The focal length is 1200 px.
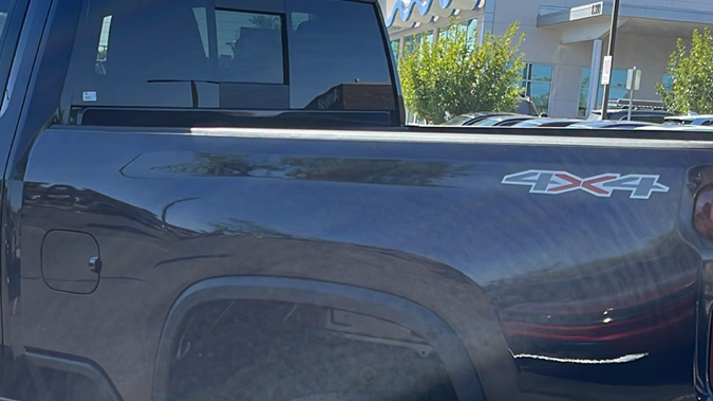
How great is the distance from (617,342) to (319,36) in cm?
241

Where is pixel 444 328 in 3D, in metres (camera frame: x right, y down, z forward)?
(0.21, 0.31, 2.91)

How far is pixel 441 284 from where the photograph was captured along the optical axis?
291cm

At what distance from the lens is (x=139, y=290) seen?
11.2ft

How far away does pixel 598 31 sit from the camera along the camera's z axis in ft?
130

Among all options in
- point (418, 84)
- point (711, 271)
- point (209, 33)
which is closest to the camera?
point (711, 271)

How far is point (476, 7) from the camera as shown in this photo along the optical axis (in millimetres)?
43021

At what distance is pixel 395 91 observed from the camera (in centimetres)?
514

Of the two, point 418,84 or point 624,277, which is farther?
point 418,84

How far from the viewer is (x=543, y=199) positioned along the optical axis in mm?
2789

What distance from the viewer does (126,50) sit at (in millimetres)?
4015

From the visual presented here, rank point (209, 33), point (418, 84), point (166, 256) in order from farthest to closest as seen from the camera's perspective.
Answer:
point (418, 84) → point (209, 33) → point (166, 256)

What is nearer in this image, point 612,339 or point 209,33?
point 612,339

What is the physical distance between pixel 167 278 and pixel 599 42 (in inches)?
1405

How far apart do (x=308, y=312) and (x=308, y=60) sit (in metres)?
1.67

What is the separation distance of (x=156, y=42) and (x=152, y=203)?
91 cm

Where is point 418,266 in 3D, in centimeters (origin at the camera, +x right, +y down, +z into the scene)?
(15, 16, 294)

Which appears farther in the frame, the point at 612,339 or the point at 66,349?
the point at 66,349

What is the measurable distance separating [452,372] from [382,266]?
317mm

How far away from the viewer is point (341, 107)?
15.9ft

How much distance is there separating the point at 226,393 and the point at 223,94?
1.26m

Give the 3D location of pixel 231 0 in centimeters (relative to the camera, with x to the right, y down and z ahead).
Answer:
(-46, -73, 440)

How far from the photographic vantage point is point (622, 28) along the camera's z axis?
135 ft
